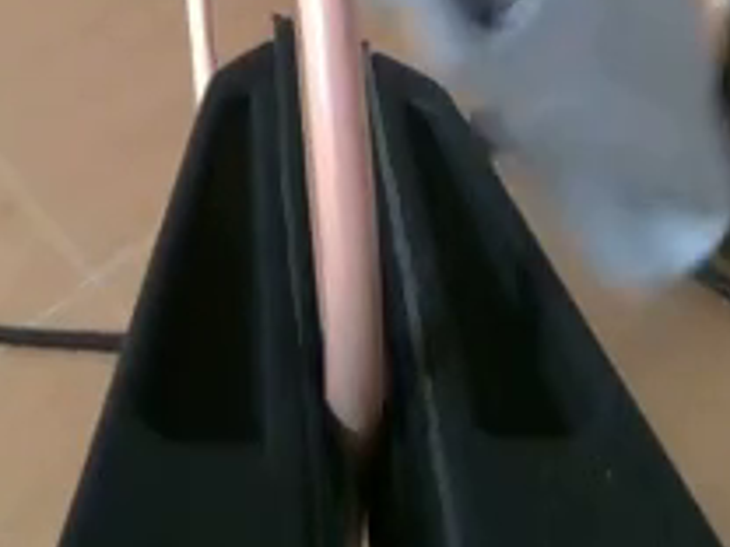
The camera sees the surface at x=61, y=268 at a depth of 123.9 cm.
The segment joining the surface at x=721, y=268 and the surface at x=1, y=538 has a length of 71.8 cm.
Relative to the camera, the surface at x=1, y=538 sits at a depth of 111.1 cm.
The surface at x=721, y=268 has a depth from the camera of 106.3 cm.
